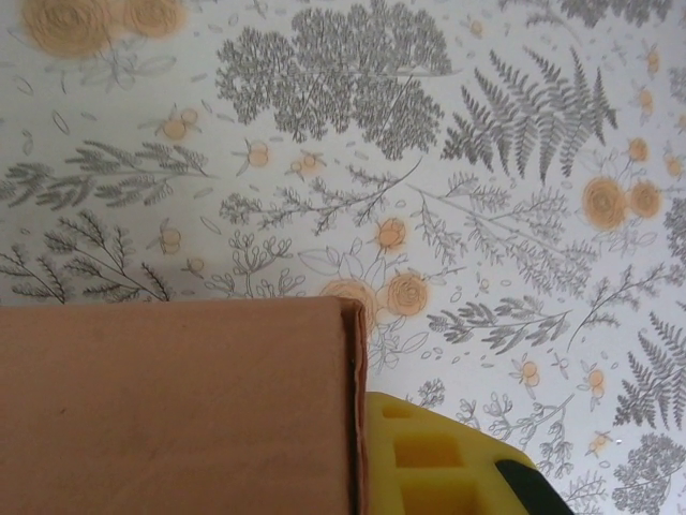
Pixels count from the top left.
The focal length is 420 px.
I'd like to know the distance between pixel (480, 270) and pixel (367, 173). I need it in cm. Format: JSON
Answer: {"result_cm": 10.0}
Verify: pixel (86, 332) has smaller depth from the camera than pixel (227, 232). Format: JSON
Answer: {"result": true}
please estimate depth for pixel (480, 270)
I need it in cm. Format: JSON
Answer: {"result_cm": 28.0}
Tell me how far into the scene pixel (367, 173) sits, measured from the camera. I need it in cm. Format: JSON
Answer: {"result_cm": 26.2}
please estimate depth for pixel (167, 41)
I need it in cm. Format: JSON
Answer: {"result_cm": 23.4}
